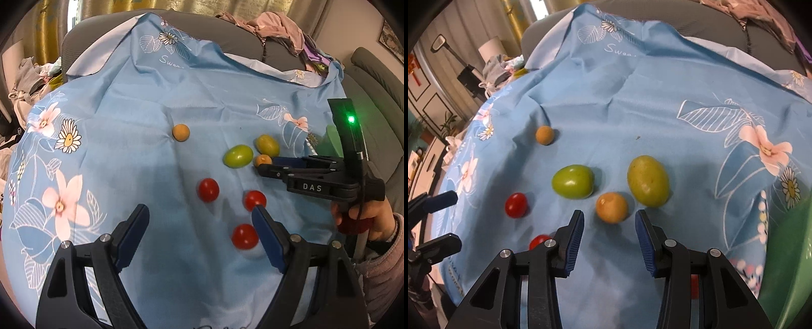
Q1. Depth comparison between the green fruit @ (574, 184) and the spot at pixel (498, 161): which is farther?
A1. spot at pixel (498, 161)

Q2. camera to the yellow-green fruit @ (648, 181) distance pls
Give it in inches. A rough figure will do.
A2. 5

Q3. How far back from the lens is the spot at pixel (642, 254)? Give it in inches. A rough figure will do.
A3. 5

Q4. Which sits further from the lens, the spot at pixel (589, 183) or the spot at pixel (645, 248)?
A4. spot at pixel (589, 183)

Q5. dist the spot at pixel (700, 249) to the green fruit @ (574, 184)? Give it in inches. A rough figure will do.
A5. 5

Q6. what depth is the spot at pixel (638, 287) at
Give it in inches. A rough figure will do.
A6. 4

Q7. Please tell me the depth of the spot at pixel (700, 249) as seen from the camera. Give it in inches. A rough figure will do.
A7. 4

